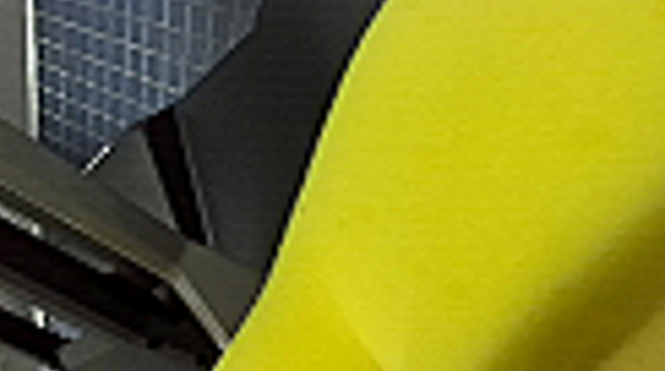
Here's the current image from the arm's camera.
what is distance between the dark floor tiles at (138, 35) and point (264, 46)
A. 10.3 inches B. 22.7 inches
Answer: B. 22.7 inches
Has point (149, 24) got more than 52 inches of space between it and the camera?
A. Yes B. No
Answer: B. No
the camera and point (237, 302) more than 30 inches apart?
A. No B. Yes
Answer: A. No
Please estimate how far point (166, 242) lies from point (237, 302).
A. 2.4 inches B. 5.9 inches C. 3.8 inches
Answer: A. 2.4 inches
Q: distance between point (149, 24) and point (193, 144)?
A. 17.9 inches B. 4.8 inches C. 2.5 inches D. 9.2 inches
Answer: A. 17.9 inches
